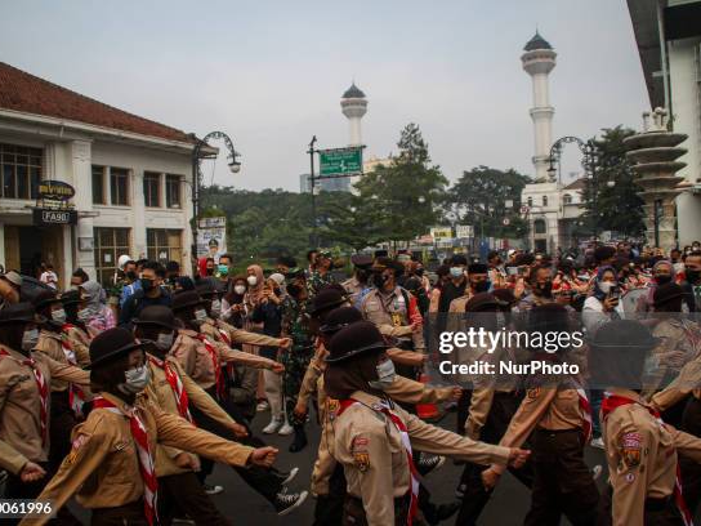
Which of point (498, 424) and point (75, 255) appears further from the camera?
point (75, 255)

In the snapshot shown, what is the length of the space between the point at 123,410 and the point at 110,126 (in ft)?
85.6

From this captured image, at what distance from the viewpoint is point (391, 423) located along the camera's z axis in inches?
133

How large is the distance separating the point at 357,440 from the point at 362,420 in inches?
4.0

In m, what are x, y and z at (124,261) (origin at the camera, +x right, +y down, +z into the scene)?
(-4.50, -0.04, 13.07)

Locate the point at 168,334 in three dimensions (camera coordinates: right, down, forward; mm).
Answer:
(-1347, 528, 4857)

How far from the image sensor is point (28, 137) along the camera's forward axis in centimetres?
2481

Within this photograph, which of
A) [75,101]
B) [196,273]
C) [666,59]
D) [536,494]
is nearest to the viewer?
[536,494]

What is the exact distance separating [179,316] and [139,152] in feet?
83.0

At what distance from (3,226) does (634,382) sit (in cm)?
2493

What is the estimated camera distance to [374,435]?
10.5 feet

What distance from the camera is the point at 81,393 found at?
5904 mm

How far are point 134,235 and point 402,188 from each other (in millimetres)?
25524

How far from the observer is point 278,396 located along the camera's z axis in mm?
8277

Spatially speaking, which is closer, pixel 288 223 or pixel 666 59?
pixel 666 59

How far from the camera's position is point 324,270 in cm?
920

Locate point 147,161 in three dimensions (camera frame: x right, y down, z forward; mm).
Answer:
(-9249, -4610, 29958)

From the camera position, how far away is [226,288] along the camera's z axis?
10.8 metres

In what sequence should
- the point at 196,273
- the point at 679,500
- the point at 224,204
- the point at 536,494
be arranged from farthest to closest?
1. the point at 224,204
2. the point at 196,273
3. the point at 536,494
4. the point at 679,500

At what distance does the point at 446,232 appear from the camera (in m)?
35.6

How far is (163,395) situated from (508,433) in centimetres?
230

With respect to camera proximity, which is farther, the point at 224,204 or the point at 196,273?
the point at 224,204

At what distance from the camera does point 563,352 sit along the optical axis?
4.34 meters
